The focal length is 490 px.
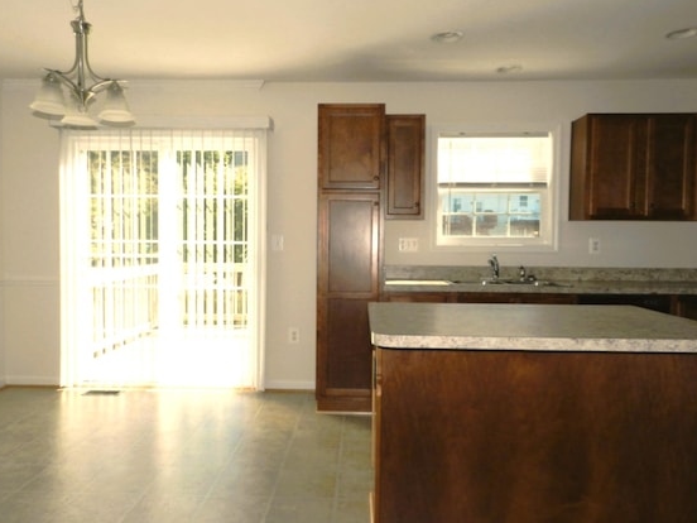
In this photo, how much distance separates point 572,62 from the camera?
3671 millimetres

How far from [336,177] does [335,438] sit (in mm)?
1846

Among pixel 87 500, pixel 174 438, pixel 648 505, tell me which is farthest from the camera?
pixel 174 438

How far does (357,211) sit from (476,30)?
4.70 feet

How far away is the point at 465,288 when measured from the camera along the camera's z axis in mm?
3620

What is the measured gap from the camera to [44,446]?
9.97ft

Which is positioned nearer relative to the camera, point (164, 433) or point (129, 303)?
point (164, 433)

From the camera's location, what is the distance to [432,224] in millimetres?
4241

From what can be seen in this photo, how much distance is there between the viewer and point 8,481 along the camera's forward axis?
8.47 ft

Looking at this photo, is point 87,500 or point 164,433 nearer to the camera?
point 87,500

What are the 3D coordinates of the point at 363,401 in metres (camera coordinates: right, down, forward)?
(0.11, 1.05, 3.71)

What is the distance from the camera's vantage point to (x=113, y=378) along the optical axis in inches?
166

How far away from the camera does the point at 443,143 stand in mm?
4260

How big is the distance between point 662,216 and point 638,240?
400mm

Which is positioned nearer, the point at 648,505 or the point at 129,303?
the point at 648,505

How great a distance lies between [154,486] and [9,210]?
3.03 metres

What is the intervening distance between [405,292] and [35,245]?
322 cm

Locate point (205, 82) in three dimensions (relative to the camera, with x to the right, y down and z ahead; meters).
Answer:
(-1.21, -1.51, 4.16)

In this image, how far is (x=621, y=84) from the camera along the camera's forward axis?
162 inches

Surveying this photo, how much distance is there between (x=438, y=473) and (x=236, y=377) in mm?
2714

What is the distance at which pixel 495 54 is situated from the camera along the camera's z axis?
3.52m

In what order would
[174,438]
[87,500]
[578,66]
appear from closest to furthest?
[87,500] → [174,438] → [578,66]

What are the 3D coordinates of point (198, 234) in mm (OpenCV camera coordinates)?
(-1252, -227, 4122)
